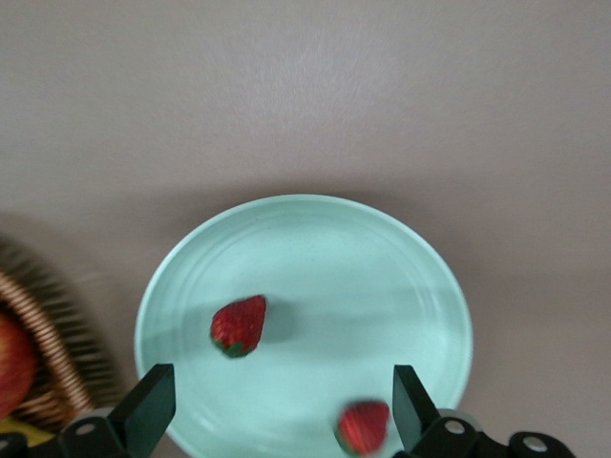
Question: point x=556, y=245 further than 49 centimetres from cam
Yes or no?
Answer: no

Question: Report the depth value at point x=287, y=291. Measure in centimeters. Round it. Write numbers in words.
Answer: twenty-three centimetres

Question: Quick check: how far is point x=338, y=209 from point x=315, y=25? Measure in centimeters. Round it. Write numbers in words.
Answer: ten centimetres

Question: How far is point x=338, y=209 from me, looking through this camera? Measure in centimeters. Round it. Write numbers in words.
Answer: twenty centimetres

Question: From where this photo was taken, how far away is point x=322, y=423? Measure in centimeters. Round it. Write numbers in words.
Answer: twenty-five centimetres

